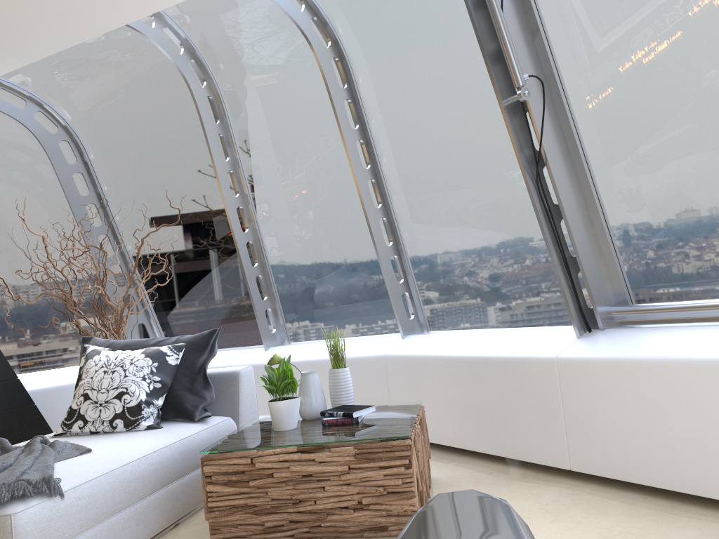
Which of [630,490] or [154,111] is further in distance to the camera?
[154,111]

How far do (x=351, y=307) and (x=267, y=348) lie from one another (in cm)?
79

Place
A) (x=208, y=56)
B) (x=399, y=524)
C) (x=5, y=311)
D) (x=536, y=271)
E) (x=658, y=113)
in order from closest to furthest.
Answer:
(x=399, y=524), (x=658, y=113), (x=536, y=271), (x=208, y=56), (x=5, y=311)

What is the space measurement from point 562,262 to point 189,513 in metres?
2.35

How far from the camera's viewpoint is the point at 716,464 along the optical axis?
252 cm

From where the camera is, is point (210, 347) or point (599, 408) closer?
point (599, 408)

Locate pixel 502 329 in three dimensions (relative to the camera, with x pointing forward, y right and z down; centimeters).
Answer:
(418, 96, 40)

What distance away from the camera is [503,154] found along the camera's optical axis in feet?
12.0

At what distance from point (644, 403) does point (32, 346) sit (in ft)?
15.4

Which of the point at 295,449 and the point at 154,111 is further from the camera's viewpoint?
the point at 154,111

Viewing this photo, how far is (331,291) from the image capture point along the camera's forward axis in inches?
202

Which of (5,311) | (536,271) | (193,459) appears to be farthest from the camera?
(5,311)

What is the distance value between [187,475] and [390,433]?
119cm

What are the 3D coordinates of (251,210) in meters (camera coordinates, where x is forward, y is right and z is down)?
(5.17, -0.90, -0.49)

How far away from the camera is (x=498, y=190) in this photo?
380 centimetres

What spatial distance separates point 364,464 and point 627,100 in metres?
2.10

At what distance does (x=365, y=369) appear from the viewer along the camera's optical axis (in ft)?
14.9

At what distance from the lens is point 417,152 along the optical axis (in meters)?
4.26

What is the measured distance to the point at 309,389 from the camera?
3.32 metres

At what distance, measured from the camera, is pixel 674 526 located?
8.05 ft

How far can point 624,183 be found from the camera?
3.13 metres

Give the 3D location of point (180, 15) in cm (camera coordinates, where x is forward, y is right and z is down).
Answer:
(446, -129, -183)

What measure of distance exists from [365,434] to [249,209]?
2.85 meters
